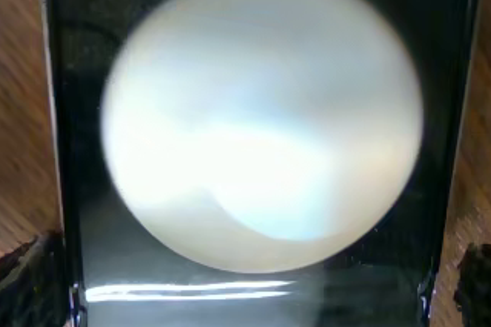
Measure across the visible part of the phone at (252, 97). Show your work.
Real span ≈ 7.7 cm
Edge pixels: (52, 95), (464, 100)
Span in pixels = √((464 - 52)² + (100 - 95)²) = 412 px
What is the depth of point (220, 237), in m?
0.089
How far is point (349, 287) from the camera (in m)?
0.102
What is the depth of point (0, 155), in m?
0.094
